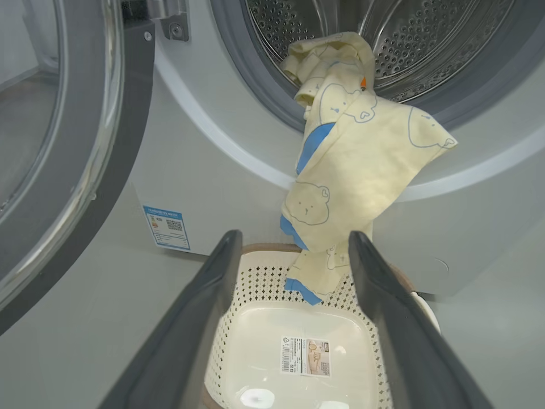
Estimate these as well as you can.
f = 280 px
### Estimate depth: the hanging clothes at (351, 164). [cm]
Approx. 29.9 centimeters

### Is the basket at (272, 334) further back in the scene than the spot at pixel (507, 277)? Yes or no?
No

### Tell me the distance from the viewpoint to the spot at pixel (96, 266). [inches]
Approx. 21.3 inches

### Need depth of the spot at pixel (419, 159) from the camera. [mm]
Approx. 287 millimeters

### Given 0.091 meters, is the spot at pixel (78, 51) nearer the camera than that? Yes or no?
No

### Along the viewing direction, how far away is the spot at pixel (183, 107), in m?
Approx. 0.325 meters

